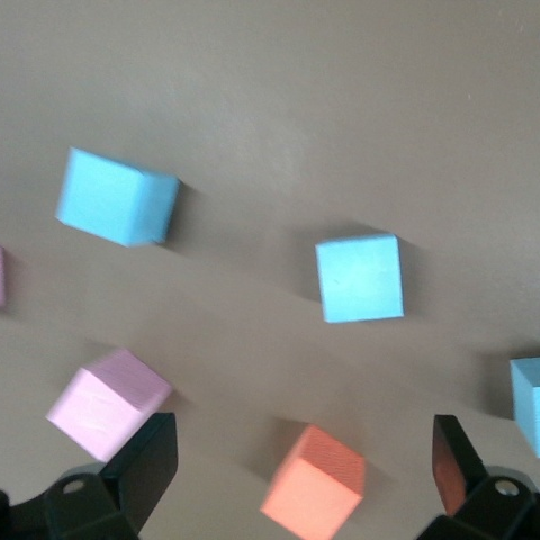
How far forward, along the gripper's axis, is the orange block at 314,483 from the tips of the jaws in m? Answer in a sentence.
It's 0.181 meters.
